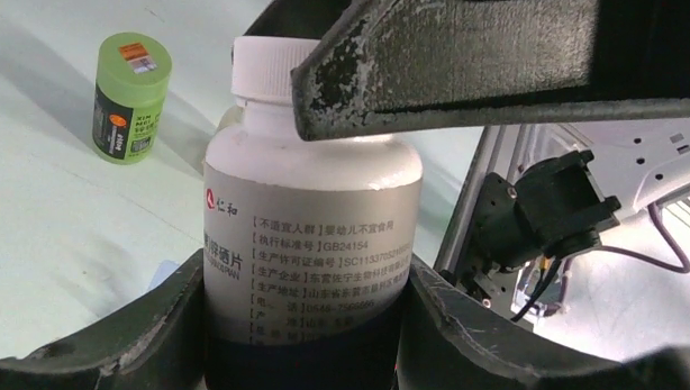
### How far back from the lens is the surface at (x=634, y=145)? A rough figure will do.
About 42 centimeters.

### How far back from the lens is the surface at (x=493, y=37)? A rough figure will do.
About 9 centimeters.

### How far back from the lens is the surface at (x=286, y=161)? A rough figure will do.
About 10 centimeters.

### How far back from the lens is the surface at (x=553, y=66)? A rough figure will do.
About 9 centimeters.

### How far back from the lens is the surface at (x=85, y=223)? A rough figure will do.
About 36 centimeters.

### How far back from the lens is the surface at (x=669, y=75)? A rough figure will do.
About 9 centimeters.

